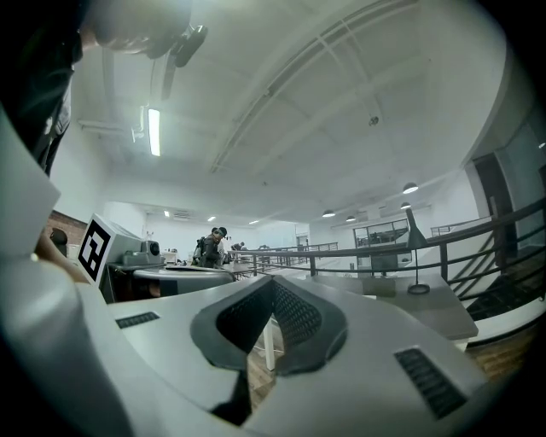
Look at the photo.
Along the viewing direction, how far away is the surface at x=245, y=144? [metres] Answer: 3.06 metres.
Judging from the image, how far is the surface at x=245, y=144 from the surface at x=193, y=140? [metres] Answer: 1.29 metres.
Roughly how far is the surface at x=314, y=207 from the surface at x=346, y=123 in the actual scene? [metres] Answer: 3.87 metres.
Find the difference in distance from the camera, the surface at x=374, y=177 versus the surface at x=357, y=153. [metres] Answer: 1.05 metres.
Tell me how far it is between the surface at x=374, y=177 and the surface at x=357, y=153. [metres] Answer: 1.87 metres.
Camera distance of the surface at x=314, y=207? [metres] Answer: 5.83 metres.
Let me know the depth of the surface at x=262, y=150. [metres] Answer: 3.33 metres.
